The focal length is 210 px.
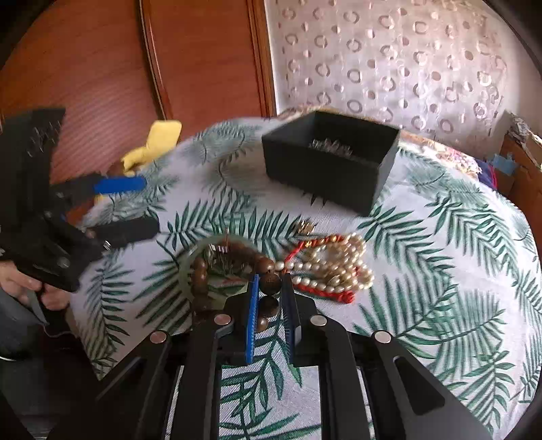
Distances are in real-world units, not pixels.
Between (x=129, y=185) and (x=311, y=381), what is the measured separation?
9.29 inches

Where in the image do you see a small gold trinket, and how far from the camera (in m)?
[305, 227], 0.183 m

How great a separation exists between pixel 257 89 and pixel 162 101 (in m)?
0.690

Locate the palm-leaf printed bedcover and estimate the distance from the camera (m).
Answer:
(440, 271), 0.133 m

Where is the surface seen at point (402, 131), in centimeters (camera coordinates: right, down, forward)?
(85.1, -62.4, 103.3)

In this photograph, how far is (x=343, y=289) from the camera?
135mm

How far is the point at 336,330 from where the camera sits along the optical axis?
72 millimetres

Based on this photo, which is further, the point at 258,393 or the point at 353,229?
the point at 353,229

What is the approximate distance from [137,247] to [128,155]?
1.511 feet

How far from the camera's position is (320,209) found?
0.661ft

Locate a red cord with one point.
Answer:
(348, 297)

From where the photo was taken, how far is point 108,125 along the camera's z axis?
0.560m

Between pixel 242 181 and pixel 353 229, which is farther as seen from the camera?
pixel 242 181

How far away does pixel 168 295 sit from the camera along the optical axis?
153 millimetres

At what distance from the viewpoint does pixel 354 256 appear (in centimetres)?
15.0

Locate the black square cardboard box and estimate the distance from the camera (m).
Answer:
[329,169], 0.181 m

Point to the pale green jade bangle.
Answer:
(185, 275)

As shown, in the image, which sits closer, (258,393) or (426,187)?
(258,393)

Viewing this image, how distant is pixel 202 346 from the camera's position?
6.3 centimetres

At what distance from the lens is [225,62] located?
0.847 meters

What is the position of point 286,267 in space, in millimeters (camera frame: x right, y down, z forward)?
(13, 30, 157)

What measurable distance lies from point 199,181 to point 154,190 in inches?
2.97

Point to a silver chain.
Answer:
(329,145)
